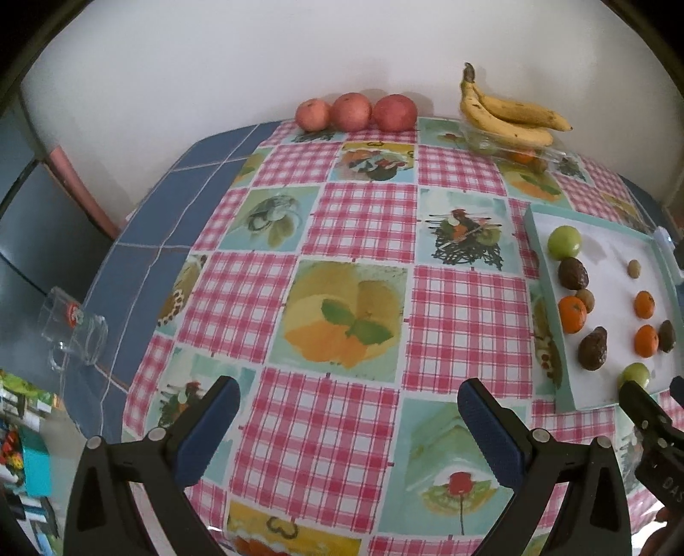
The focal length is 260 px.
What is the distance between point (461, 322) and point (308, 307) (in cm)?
13.8

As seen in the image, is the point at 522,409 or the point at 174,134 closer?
the point at 522,409

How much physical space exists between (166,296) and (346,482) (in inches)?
11.40

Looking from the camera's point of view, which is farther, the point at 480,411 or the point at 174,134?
the point at 174,134

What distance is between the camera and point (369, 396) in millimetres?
194

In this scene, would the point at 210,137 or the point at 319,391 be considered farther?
the point at 210,137

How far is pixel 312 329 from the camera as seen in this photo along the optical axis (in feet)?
0.750

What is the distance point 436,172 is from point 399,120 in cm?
13.4

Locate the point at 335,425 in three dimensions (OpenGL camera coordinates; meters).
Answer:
(-0.008, -0.095, -0.185)

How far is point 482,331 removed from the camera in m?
0.205

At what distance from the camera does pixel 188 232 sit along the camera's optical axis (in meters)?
0.323

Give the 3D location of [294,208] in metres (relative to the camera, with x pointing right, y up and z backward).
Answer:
(-0.064, 0.115, -0.306)

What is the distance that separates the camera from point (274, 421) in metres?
0.191

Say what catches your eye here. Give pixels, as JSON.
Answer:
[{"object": "glass mug", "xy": [73, 338]}]

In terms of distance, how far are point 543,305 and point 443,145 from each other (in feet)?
0.948

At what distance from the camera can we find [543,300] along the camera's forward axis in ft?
0.678

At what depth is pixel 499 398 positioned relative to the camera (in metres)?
0.176

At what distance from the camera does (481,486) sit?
0.143m
